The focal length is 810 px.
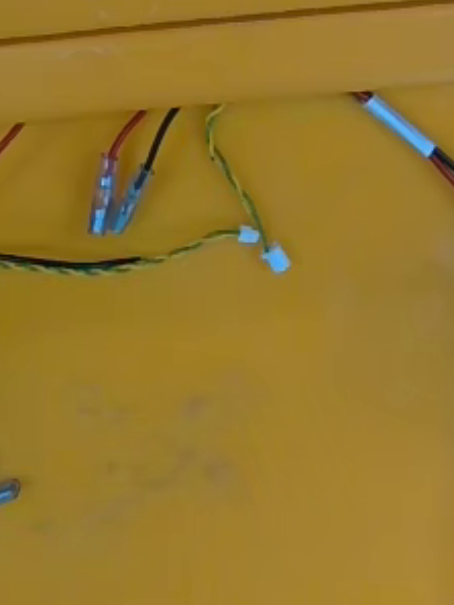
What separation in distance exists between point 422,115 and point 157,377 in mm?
114

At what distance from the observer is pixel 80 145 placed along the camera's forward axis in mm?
220

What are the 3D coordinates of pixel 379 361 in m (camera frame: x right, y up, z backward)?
(0.049, -0.019, -0.262)

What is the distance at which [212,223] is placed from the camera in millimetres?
234

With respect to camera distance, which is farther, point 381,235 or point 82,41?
point 381,235

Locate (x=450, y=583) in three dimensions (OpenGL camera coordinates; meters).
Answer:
(0.084, -0.105, -0.312)

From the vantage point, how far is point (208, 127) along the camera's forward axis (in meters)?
0.219

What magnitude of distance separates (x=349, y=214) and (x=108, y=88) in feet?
0.344

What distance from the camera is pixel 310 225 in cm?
23.7

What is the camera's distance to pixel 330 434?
0.274 metres

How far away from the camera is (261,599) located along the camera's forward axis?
309mm

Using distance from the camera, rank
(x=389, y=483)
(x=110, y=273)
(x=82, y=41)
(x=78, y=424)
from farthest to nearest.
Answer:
(x=389, y=483), (x=78, y=424), (x=110, y=273), (x=82, y=41)

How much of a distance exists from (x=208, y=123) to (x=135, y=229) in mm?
38

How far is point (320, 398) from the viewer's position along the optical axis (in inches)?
10.52

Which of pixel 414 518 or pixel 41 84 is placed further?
pixel 414 518

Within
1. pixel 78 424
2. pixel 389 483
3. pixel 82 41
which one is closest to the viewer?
pixel 82 41

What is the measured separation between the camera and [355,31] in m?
0.149

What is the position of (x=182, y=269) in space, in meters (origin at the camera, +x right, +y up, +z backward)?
(-0.014, 0.010, -0.241)

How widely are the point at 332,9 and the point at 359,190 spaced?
90 mm

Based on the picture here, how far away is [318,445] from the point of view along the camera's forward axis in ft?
0.907

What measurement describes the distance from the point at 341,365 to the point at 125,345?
0.069 m

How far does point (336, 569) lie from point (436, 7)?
21.9 centimetres

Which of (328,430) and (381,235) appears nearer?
(381,235)
